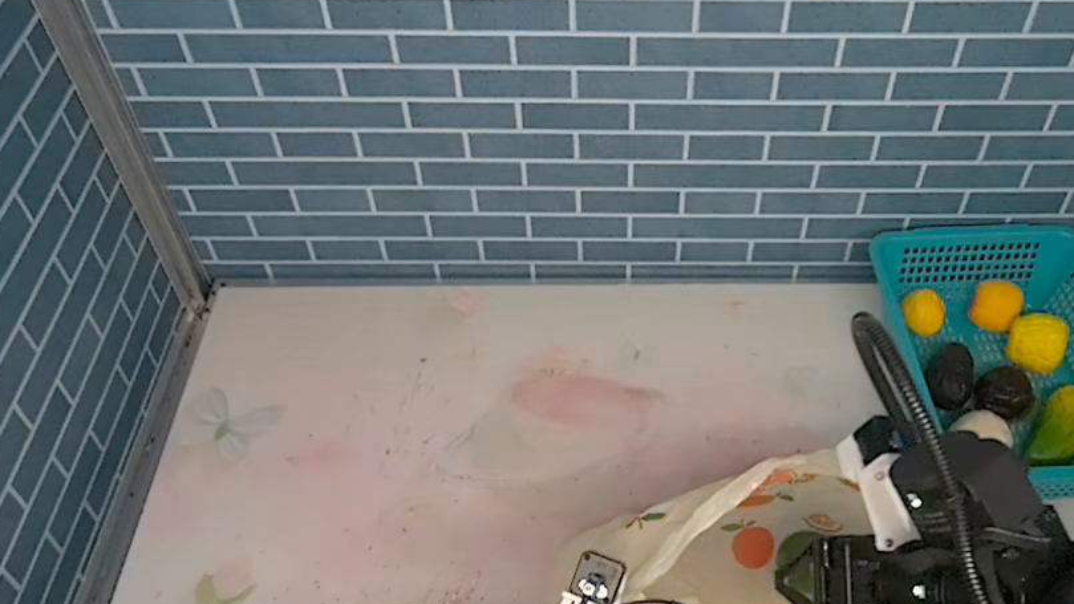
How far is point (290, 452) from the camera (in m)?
1.08
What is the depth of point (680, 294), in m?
1.25
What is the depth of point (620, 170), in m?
1.15
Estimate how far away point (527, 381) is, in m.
1.14
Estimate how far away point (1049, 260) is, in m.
1.18
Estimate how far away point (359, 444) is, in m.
1.09
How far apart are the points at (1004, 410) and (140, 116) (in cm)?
100.8
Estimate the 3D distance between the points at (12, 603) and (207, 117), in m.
0.54
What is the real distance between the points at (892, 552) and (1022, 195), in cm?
69.6
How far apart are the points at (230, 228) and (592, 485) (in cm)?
56.8
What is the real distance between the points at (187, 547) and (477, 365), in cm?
36.7
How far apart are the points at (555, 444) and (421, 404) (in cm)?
16.6
